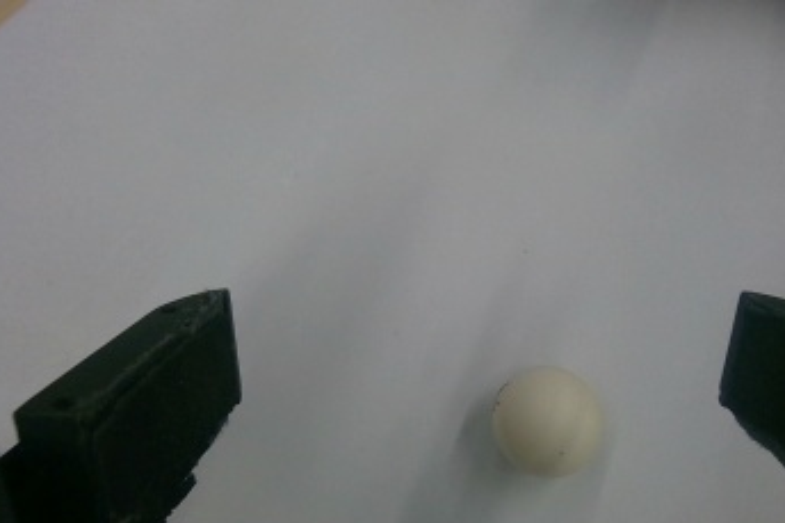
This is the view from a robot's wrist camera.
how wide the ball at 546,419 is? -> Roughly 0.039 m.
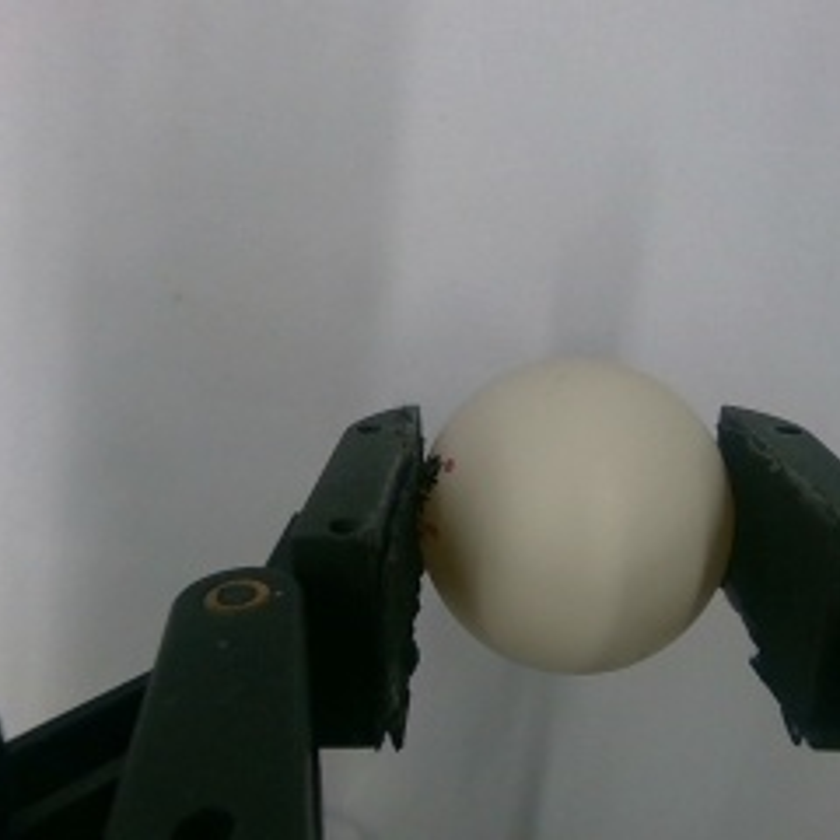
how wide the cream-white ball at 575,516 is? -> Roughly 0.035 m.
